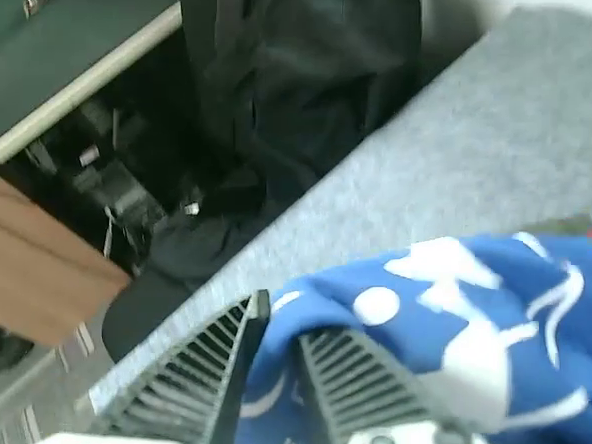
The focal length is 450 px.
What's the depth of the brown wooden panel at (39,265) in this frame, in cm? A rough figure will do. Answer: 116 cm
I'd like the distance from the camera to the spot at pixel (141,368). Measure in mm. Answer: 398 mm
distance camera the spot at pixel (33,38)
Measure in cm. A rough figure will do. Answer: 107 cm
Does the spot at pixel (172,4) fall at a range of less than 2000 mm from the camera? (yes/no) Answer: yes
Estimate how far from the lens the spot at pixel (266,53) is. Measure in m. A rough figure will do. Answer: 0.51 m
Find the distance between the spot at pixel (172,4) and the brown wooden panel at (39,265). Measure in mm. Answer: 731 mm
